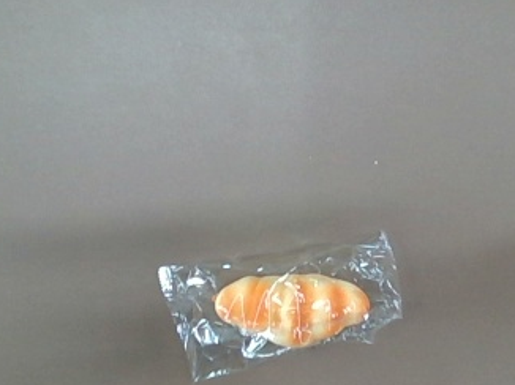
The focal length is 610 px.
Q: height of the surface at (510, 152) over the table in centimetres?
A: It's 0.0 cm up.
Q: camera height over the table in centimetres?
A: It's 52.0 cm up.
